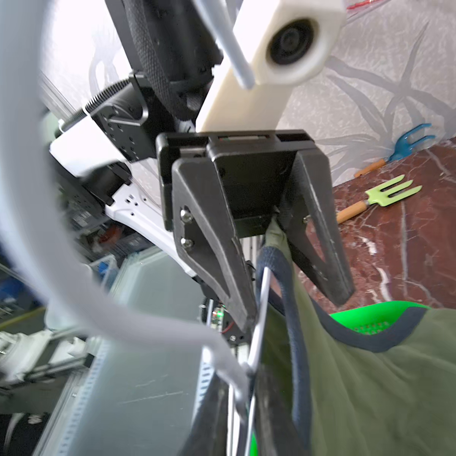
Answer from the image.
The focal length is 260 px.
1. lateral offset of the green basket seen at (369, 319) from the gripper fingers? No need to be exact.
16 cm right to line up with the green basket seen at (369, 319).
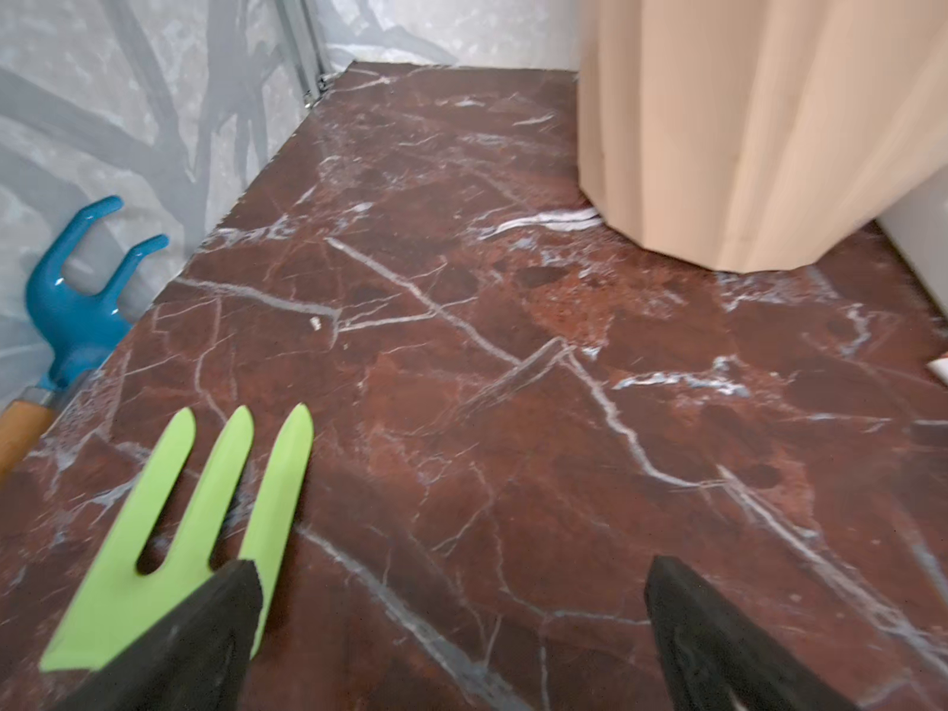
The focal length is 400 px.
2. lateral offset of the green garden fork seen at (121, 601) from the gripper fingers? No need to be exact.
11 cm left to line up with the green garden fork seen at (121, 601).
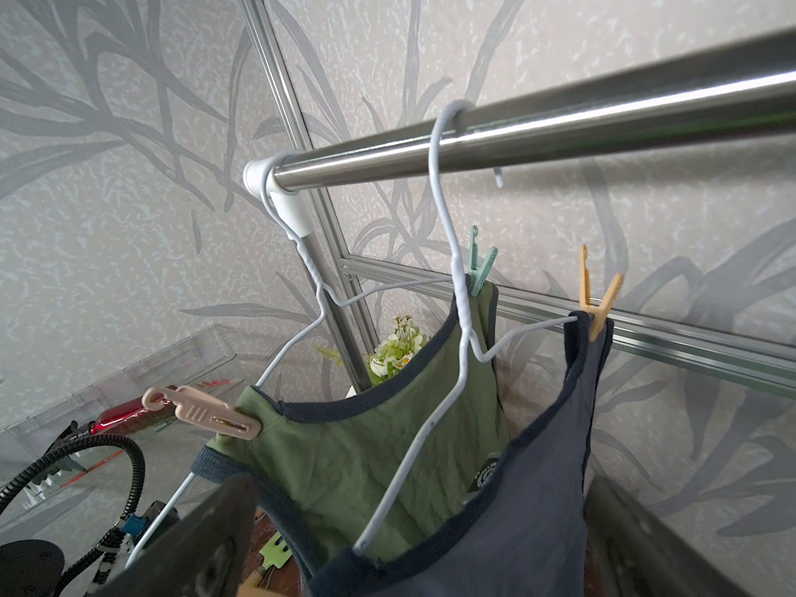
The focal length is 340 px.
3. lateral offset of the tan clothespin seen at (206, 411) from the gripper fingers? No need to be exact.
14 cm left to line up with the tan clothespin seen at (206, 411).
